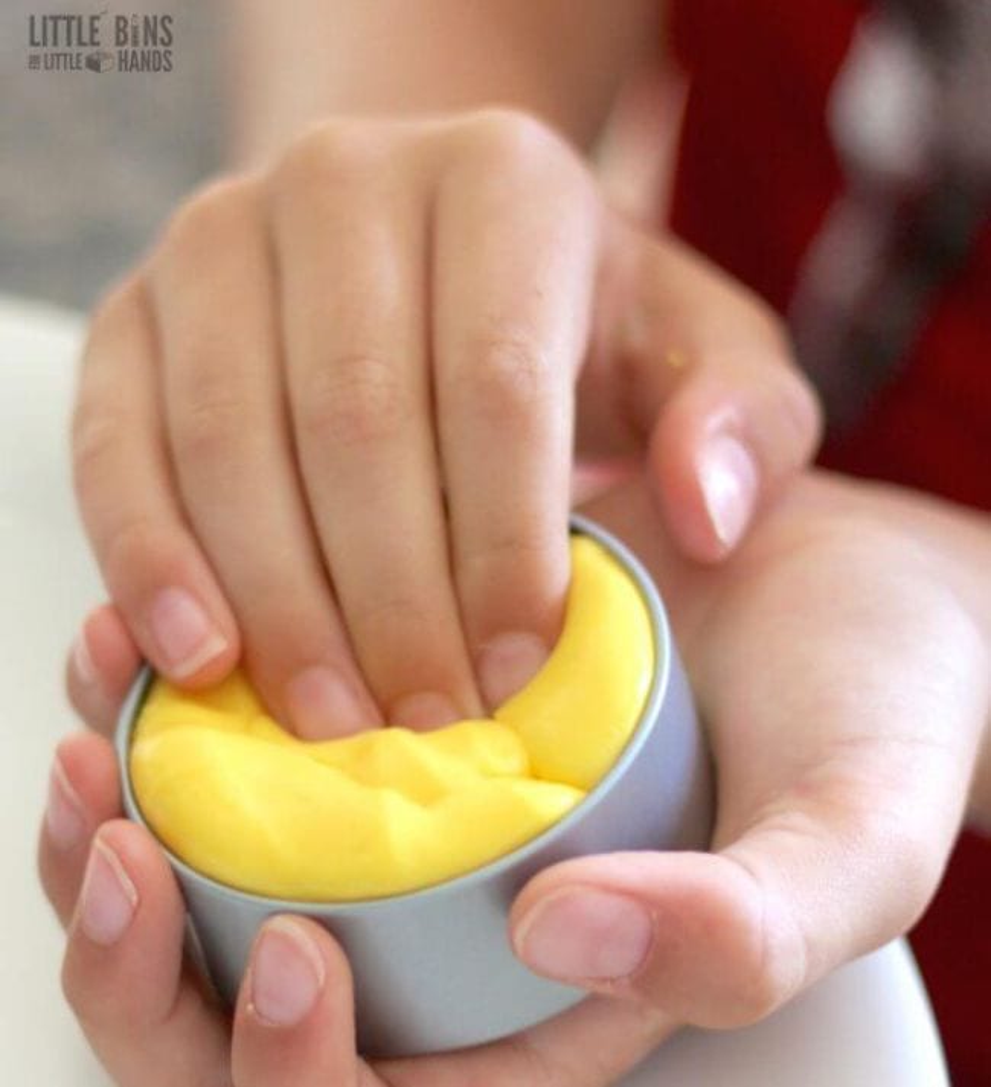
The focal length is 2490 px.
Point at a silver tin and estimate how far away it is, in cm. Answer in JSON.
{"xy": [464, 920], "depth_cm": 26.1}
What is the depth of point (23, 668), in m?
0.345
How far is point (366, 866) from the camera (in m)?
0.263
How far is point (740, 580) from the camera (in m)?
0.334
